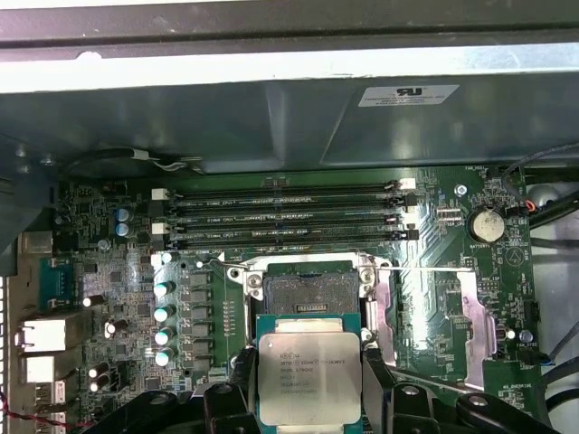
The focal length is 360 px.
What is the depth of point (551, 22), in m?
0.080
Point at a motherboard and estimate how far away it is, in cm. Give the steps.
Position in the image: (175, 261)
Edges: (39, 297), (533, 289)
Span in pixels = √((533 - 39)² + (297 - 289)²) = 494 px
True span ≈ 30.7 cm
Distance = focal length × true span / span in pixels = 360 × 30.7 / 494 = 22.4 cm
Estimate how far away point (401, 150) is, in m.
0.197
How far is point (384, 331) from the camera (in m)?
0.213
